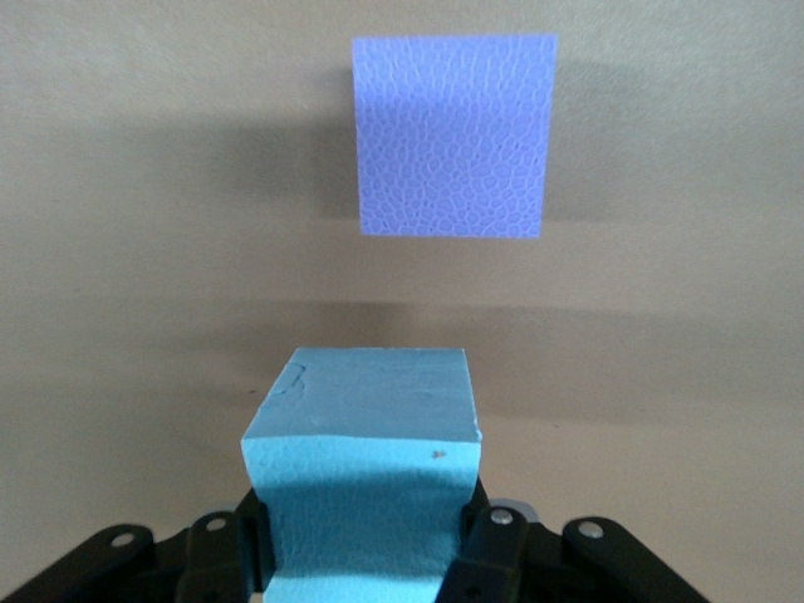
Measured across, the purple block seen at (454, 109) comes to 2.3 inches.
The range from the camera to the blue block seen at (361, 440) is 5.0 inches.
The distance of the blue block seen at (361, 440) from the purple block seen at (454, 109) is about 3.9 inches.
